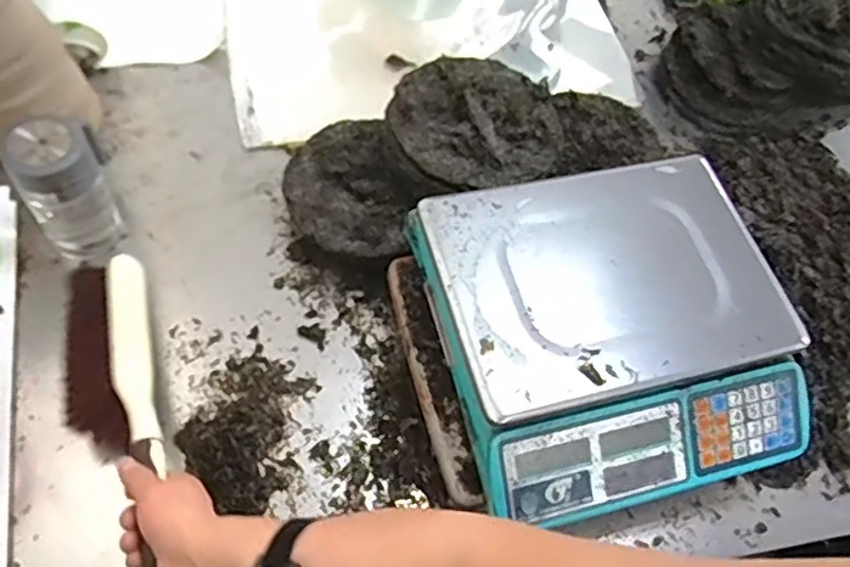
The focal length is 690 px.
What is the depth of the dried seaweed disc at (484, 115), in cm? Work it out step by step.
Edges: (386, 121), (559, 121)
Physical size ≈ 19.6 cm
Size in the image = 559 - 386 = 173 px
Distance = focal length · physical size / size in the image = 690 · 19.6 / 173 = 78.2 cm
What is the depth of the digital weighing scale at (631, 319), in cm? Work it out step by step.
Edges: (450, 375), (779, 280)
Physical size ≈ 32.6 cm
Size in the image = √((779 - 450)² + (375 - 280)²) = 342 px
Distance = focal length · physical size / size in the image = 690 · 32.6 / 342 = 65.8 cm
